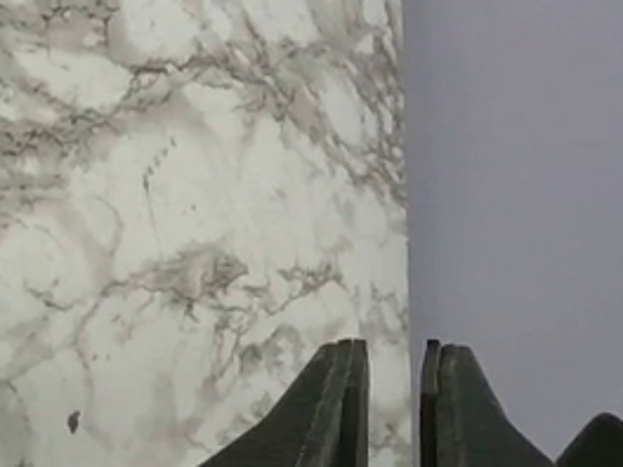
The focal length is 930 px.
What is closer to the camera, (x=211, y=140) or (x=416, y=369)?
(x=211, y=140)

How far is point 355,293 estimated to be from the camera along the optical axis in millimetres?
712

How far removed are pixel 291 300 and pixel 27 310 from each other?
244 mm

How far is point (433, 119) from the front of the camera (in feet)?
2.80

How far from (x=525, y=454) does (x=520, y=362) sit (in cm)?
73.5

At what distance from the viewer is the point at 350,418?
0.12m

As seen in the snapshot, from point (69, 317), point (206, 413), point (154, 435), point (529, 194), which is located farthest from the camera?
point (529, 194)

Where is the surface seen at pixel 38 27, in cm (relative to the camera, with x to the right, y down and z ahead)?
(-11.2, -8.6, 40.4)

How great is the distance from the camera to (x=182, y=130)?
1.645 feet

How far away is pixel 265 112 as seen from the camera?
0.59 metres

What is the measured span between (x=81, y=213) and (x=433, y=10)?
525mm

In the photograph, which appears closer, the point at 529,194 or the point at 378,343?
the point at 378,343

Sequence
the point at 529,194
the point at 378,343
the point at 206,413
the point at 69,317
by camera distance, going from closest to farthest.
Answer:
the point at 69,317 → the point at 206,413 → the point at 378,343 → the point at 529,194

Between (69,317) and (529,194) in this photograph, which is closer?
(69,317)

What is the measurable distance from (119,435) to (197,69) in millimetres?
199

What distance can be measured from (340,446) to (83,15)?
1.178 ft

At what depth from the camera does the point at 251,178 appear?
1.863 ft

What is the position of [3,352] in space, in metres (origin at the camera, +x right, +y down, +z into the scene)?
(-0.118, 0.046, 0.377)

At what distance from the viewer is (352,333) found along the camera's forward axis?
703 millimetres

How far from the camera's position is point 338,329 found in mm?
681

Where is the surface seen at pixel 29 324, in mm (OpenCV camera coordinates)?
(-113, 37, 391)

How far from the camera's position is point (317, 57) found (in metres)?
0.67

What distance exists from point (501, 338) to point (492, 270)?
0.203 ft
